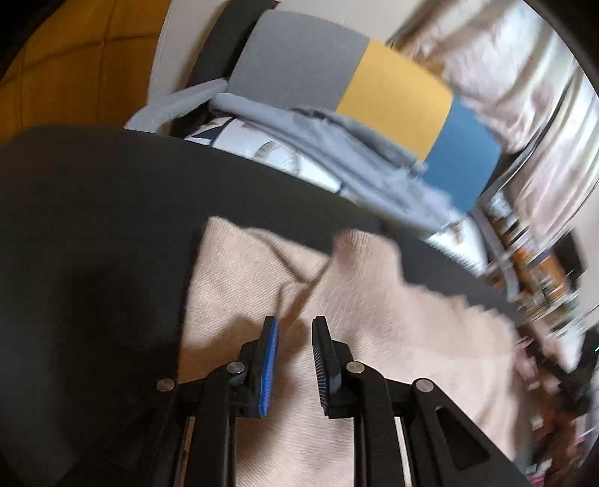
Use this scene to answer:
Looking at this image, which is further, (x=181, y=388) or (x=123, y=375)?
(x=123, y=375)

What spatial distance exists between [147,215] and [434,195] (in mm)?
795

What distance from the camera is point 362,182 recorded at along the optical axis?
0.550 meters

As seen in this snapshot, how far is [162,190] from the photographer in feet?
0.643

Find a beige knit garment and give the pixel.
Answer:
[374,318]

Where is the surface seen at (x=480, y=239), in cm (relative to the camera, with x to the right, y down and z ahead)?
(80.2, -9.4, 75.9)

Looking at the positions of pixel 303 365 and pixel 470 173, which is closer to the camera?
pixel 303 365

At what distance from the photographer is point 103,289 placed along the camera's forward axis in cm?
12.3

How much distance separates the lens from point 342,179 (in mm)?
535

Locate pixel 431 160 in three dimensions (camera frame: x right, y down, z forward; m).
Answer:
(0.524, -0.386, 0.708)

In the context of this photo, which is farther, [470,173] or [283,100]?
[470,173]

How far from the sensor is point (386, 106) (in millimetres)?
603

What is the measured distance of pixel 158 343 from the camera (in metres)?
0.123

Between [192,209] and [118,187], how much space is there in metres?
0.090

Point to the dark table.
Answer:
[94,243]

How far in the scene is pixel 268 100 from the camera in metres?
0.622

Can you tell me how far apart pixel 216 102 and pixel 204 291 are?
0.614 metres

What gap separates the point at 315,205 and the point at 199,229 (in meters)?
0.144

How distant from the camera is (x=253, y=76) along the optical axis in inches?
22.38
